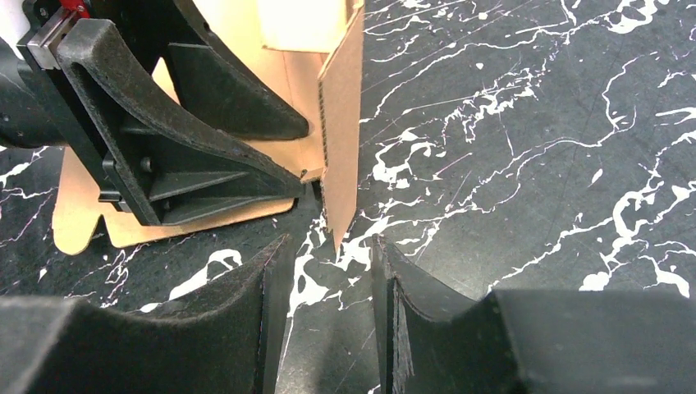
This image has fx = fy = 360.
Seen from the wrist camera, the cardboard near x=305, y=75 is offset from the fingertips by 2.1 centimeters left.
